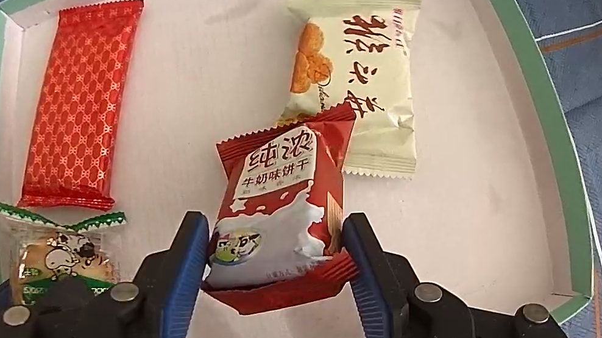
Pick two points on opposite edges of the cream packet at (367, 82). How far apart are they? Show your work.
Real span ≈ 5.5 cm
Edge pixels: (290, 81), (411, 84)
Span in the image = √((411 − 290)² + (84 − 81)²) = 121 px
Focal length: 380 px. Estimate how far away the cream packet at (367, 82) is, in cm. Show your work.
Depth = focal length × real span ÷ span in the image = 380 × 5.5 ÷ 121 = 17.3 cm
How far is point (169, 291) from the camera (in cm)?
7.9
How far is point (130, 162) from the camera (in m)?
0.176
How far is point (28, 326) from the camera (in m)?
0.061
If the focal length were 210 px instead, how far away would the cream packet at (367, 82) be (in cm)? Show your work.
Depth = focal length × real span ÷ span in the image = 210 × 5.5 ÷ 121 = 9.5 cm
